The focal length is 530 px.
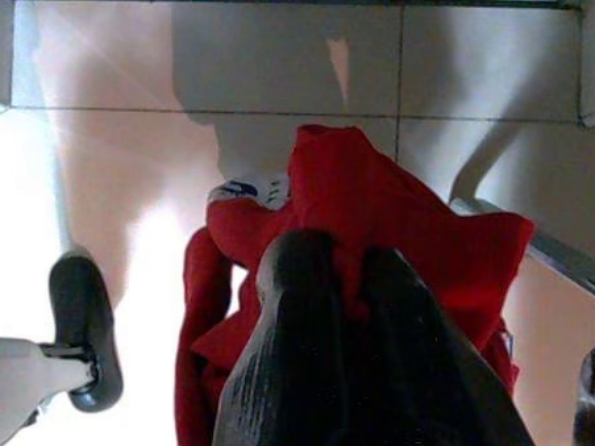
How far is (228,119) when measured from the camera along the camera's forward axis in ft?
2.079

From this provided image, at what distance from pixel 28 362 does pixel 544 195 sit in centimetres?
57.7

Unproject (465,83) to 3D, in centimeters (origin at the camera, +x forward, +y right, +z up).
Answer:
(62.5, 19.7, 16.4)

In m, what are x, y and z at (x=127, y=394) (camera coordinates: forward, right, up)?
(0.651, -0.210, -0.211)

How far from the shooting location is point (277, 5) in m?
0.629

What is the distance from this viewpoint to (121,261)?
0.645m

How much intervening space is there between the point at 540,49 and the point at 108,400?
66.1cm

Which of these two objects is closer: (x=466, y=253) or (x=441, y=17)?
(x=466, y=253)

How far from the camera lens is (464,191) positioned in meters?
0.628

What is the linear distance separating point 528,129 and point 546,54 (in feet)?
0.294

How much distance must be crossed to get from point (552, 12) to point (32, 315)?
72.1 centimetres

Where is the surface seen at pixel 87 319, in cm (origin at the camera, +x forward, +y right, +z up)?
(62.4, -24.8, -11.3)

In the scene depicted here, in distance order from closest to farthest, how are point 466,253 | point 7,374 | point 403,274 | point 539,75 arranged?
point 403,274, point 466,253, point 7,374, point 539,75

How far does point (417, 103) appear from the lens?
62.7 cm

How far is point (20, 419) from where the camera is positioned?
457 mm

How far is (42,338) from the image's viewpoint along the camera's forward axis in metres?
0.651

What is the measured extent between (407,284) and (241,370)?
0.026 m

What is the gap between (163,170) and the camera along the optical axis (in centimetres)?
63.9

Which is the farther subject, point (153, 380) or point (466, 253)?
point (153, 380)

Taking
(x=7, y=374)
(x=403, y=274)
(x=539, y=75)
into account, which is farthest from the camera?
(x=539, y=75)

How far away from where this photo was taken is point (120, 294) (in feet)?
2.120

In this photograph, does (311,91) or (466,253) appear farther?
(311,91)
